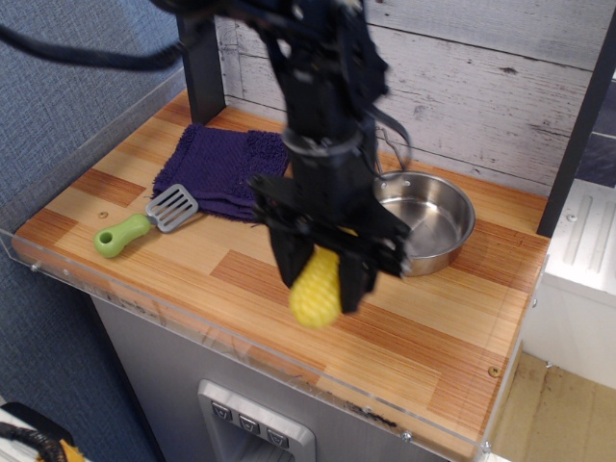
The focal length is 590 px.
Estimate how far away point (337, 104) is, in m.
0.272
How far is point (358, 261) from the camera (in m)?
0.312
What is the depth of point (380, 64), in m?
0.279
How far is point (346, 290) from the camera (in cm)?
33.4
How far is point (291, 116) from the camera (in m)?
0.285
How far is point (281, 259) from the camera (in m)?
0.353
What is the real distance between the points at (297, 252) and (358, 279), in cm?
5.3
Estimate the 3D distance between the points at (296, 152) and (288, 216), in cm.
6.6
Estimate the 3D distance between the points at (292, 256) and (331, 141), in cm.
9.6
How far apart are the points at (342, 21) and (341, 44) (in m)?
0.010
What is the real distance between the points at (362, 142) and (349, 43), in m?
0.069
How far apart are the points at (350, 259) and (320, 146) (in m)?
0.067
